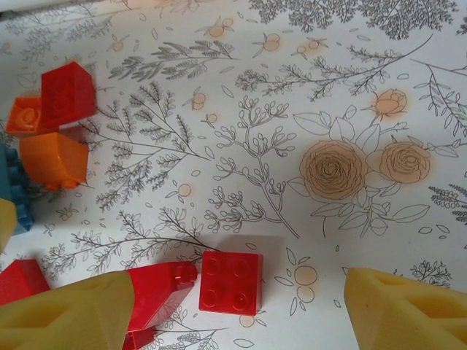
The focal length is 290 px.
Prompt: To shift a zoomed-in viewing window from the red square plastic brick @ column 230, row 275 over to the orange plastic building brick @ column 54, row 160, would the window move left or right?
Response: left

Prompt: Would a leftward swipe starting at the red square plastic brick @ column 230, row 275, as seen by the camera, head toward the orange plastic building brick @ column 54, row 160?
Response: yes

